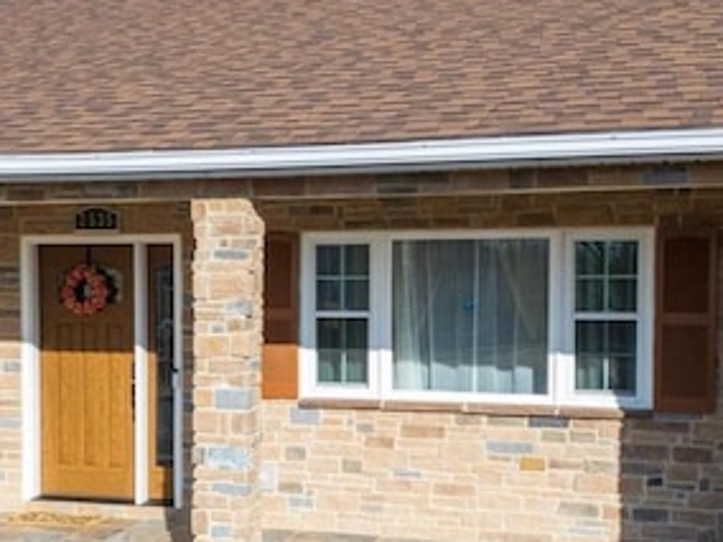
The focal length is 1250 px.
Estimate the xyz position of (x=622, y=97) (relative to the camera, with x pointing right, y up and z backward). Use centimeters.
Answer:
(134, 89, -681)

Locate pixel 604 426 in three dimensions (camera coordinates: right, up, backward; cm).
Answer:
(160, -104, -852)

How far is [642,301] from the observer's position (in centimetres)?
848

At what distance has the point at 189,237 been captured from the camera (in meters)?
9.24

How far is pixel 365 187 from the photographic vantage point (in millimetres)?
6783

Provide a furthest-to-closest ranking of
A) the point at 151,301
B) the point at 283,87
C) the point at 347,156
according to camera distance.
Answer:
the point at 151,301 → the point at 283,87 → the point at 347,156

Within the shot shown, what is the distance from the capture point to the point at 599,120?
651cm

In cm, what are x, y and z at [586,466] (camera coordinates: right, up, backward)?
(150, -132, -856)

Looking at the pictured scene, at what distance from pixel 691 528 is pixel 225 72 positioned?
168 inches

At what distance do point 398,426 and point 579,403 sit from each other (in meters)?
1.24

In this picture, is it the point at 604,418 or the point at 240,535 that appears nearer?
the point at 240,535

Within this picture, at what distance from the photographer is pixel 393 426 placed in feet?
29.2

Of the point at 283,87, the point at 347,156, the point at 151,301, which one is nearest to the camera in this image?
the point at 347,156

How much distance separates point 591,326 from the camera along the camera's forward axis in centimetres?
863

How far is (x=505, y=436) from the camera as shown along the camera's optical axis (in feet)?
28.5

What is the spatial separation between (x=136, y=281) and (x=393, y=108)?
3.12 meters

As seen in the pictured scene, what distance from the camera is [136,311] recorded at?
9.45 meters

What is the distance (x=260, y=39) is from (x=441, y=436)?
309 centimetres

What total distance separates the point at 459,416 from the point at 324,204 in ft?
5.77

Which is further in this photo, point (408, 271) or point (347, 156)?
point (408, 271)

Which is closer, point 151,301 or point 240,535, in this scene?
point 240,535

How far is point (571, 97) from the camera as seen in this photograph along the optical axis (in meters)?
6.92

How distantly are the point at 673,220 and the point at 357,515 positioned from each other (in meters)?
2.93
